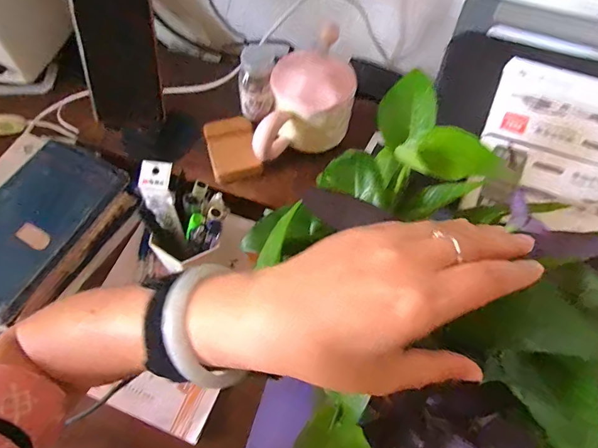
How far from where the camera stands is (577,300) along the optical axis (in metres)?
0.305

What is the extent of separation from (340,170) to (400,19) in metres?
0.328

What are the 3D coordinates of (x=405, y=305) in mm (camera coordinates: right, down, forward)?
(46, 35, 171)

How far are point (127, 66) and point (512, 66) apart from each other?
1.655 ft

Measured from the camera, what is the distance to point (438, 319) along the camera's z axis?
177mm

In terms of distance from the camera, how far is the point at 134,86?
60.3 cm

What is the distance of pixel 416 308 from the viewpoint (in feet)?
0.561

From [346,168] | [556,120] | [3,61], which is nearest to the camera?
[346,168]

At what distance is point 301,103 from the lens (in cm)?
42.2

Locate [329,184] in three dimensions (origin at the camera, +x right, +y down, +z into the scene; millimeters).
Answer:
(24, -32, 311)

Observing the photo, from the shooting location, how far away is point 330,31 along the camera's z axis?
0.448m

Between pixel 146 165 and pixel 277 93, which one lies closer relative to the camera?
pixel 146 165

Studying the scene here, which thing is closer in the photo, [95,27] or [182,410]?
[182,410]

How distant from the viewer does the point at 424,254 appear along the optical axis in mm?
187

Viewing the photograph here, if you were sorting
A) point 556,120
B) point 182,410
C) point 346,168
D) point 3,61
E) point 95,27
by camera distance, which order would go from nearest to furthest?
point 346,168 → point 556,120 → point 182,410 → point 95,27 → point 3,61

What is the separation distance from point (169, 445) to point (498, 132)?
0.444m

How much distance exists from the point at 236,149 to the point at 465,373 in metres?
0.386

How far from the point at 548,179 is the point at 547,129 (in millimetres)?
45

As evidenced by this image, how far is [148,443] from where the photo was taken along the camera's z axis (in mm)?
397

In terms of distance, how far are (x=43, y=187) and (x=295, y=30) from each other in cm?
38.9

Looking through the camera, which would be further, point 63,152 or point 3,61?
point 3,61

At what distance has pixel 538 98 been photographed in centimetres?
35.6

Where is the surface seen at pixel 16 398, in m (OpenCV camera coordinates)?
(-0.179, 0.111, 0.243)
